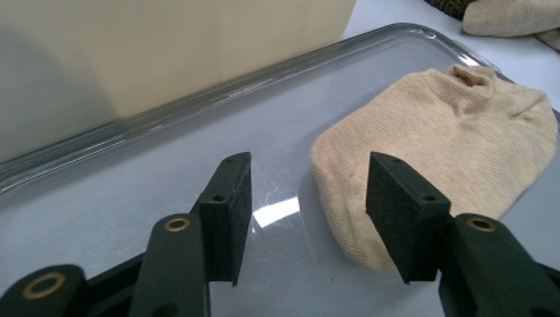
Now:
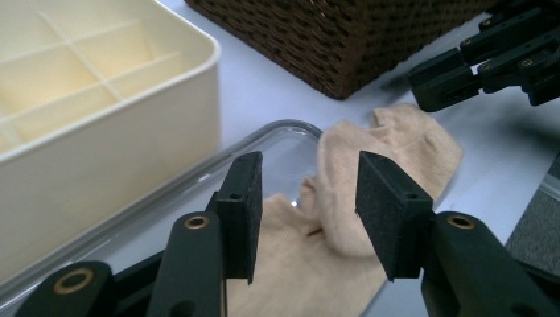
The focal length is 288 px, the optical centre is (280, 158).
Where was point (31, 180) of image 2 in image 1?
out of view
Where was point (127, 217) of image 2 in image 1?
[260, 77]
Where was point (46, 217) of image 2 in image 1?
[207, 42]
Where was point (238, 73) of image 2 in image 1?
out of view
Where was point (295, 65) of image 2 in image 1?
out of view
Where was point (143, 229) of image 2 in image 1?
[274, 92]
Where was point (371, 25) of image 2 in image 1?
out of view
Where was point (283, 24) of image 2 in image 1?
out of view
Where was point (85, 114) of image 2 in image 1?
out of view
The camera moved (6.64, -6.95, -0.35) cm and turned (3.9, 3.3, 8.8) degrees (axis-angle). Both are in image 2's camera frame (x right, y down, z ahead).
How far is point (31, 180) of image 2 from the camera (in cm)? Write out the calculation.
In image 1: out of view, so can't triangulate
Estimated depth ≈ 12.4 cm
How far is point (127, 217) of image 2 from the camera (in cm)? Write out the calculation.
In image 1: (260, 77)
Lens distortion: small
With the camera's turn undone = (260, 77) rotated by (-3.9, -3.3, -8.8) degrees = (233, 102)
Disparity in y = 102 − 217 = -115 px
Pixels from centre = 102 − 158 = -56 px
Depth = (focal length × move down − pixels from centre × move ahead) ÷ disparity = (288 × (-6.95) − (-56) × (-0.35)) ÷ (-115) = (-2001.6 − 19.6) ÷ (-115) = -2021.2 ÷ (-115) = 17.6 cm
